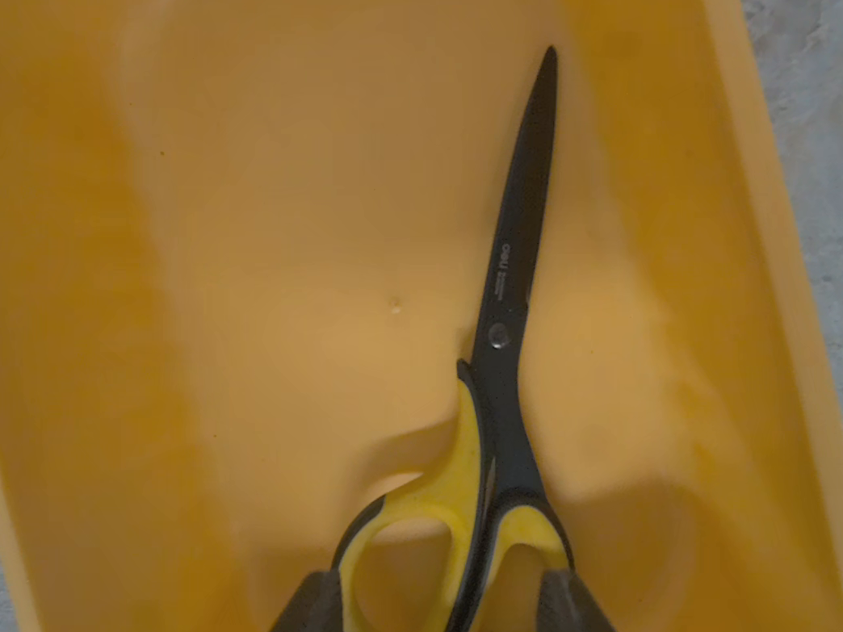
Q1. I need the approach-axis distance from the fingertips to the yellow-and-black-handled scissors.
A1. about 50 mm

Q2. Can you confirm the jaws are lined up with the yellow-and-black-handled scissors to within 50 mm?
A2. yep

